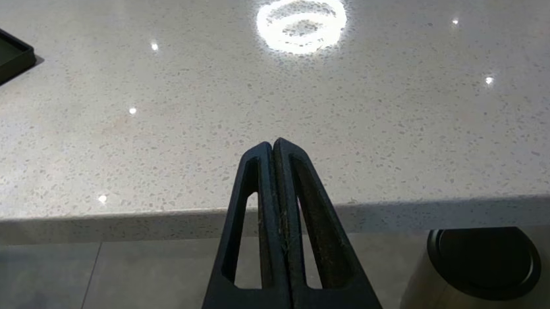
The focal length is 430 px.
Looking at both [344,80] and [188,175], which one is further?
[344,80]

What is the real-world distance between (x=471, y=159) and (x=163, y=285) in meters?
0.99

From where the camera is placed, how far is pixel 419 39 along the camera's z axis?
0.44m

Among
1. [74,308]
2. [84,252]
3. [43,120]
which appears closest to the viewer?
[43,120]

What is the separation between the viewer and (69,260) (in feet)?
3.90

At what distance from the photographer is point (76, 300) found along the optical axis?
43.44 inches

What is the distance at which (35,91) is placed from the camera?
0.43 metres

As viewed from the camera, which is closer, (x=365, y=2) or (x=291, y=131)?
(x=291, y=131)

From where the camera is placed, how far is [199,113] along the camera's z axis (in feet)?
1.26

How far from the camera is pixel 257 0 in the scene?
1.725 feet

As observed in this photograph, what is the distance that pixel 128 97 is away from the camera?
1.345 ft

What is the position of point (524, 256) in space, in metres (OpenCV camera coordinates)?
(0.474, 0.197, 0.831)

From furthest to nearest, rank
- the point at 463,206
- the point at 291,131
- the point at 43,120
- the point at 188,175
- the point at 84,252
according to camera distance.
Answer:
the point at 84,252 → the point at 43,120 → the point at 291,131 → the point at 188,175 → the point at 463,206

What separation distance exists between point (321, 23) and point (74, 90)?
0.905 feet

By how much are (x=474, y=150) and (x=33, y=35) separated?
1.696 feet

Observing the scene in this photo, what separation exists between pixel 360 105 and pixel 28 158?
0.30 metres

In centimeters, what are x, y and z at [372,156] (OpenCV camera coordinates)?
(7.5, 0.2, 33.4)

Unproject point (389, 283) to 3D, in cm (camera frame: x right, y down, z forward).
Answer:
(29.3, 33.4, 109.7)

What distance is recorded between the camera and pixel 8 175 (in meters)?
0.34

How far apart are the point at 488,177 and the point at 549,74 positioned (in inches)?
5.67

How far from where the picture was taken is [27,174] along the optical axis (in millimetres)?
345

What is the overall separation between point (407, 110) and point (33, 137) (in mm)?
338

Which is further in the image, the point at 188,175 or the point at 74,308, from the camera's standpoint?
the point at 74,308
